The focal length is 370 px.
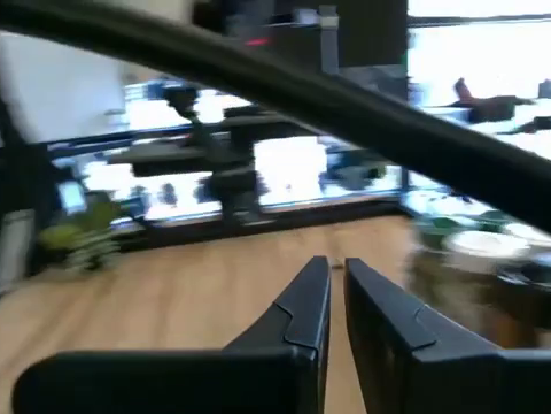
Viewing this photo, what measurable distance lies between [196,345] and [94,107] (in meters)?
3.165

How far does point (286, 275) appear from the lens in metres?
0.572

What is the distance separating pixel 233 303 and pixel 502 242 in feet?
1.173

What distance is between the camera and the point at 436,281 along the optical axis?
26.6 cm

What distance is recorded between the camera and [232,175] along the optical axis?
75.0 centimetres

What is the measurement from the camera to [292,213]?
826mm

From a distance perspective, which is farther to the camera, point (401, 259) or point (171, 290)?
point (171, 290)

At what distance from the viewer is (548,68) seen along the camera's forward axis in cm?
255.8

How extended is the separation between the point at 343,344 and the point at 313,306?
0.353 metres

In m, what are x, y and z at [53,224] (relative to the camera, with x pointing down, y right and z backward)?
(0.031, -0.384, -0.670)

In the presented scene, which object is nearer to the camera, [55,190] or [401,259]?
[401,259]

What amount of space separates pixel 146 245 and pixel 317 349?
749mm

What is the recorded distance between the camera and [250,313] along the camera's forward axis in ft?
1.575

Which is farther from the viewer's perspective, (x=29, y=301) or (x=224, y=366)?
(x=29, y=301)

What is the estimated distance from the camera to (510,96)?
253.5 centimetres

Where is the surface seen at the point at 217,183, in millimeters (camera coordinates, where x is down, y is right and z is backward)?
(-47, -114, -751)

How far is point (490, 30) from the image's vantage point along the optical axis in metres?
2.514
